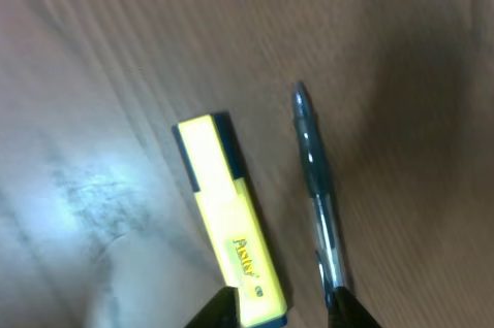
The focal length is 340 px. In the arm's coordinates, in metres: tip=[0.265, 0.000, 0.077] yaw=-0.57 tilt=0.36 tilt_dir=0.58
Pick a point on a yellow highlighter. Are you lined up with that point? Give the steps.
Yellow highlighter: at (233, 221)
Going straight down, the gripper lands at: (257, 236)
Offset right in the image: about -0.012 m
Offset up in the image: about 0.008 m
Image right, in the arm's axes = (cos(yaw), sin(yaw)) = (cos(-0.57), sin(-0.57)) = (0.842, -0.540)
Image up, in the arm's axes = (-sin(yaw), cos(yaw)) = (0.540, 0.842)
Move = offset right * image right + offset up * image up = -0.012 * (0.842, -0.540) + 0.008 * (0.540, 0.842) = (-0.006, 0.013) m
Goal = tip + move = (0.265, 0.000) + (-0.006, 0.013) = (0.259, 0.013) m
Distance to move = sqrt((-0.006)^2 + 0.013^2) = 0.014 m
Lined up (within 0.02 m)? 0.014 < 0.02, so yes
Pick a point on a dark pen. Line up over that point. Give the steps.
Dark pen: at (319, 207)
Going straight down, the gripper lands at: (257, 236)
Offset right in the image: about 0.034 m
Offset up in the image: about 0.011 m
Image right, in the arm's axes = (cos(yaw), sin(yaw)) = (cos(-0.57), sin(-0.57)) = (0.842, -0.540)
Image up, in the arm's axes = (-sin(yaw), cos(yaw)) = (0.540, 0.842)
Move = offset right * image right + offset up * image up = 0.034 * (0.842, -0.540) + 0.011 * (0.540, 0.842) = (0.035, -0.009) m
Goal = tip + move = (0.265, 0.000) + (0.035, -0.009) = (0.300, -0.009) m
Distance to move = sqrt(0.035^2 + (-0.009)^2) = 0.036 m
Lined up to begin with (within 0.02 m)? 0.036 >= 0.02, so no
